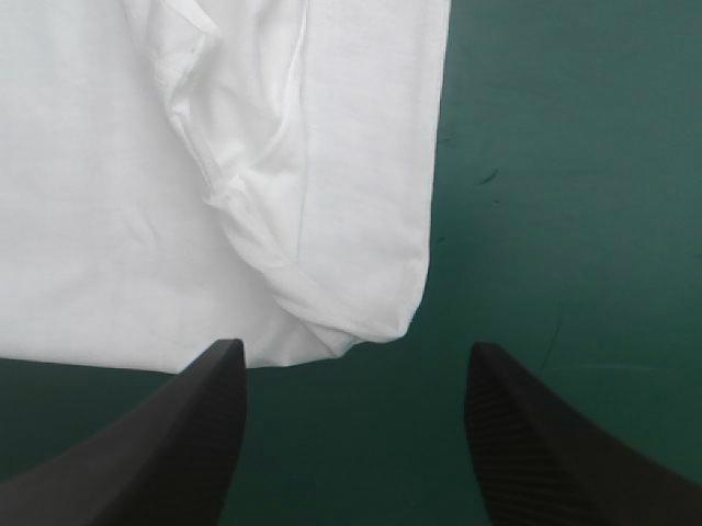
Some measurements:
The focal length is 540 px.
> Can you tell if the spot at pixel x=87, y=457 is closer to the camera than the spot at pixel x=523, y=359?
yes
